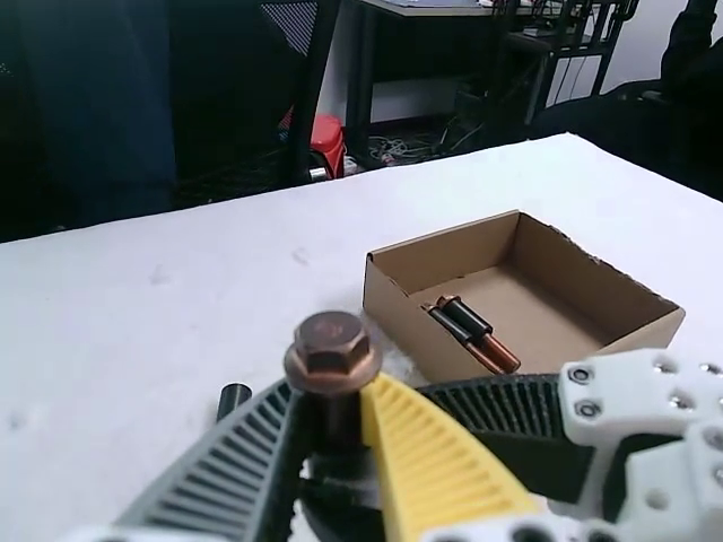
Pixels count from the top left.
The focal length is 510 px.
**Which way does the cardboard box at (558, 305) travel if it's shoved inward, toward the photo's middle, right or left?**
left

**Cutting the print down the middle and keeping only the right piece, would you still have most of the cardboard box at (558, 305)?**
yes

